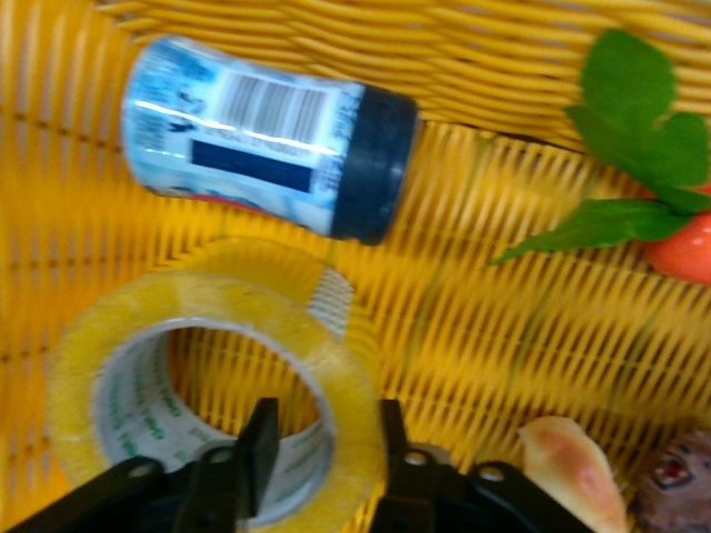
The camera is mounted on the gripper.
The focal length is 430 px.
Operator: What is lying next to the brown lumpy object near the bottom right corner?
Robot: A pale, peach-coloured object that looks like a small piece of bread is next to it.
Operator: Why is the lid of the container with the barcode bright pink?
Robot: It isn't pink; the lid is dark, almost black.
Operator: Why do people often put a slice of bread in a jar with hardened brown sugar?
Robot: The sugar takes up moisture from the bread and becomes soft again.
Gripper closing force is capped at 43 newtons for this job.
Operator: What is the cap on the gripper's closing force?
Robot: 43 newtons
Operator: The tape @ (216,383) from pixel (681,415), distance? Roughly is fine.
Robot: Approx. 0.20 m.
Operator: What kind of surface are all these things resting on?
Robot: They are resting on a yellow woven surface that looks like wicker.
